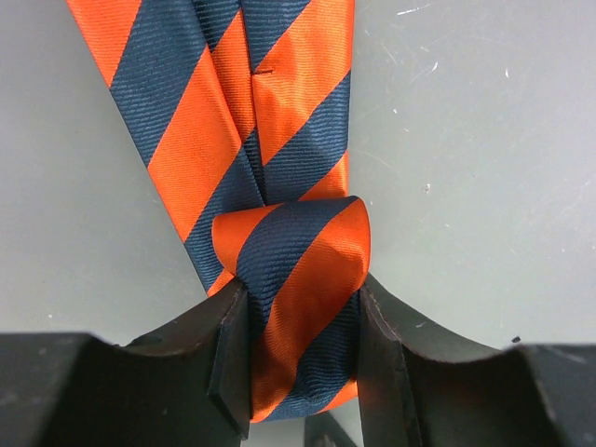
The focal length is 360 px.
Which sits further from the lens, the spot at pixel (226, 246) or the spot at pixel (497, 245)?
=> The spot at pixel (497, 245).
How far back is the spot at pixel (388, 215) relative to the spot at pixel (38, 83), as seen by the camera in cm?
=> 3.5 cm.
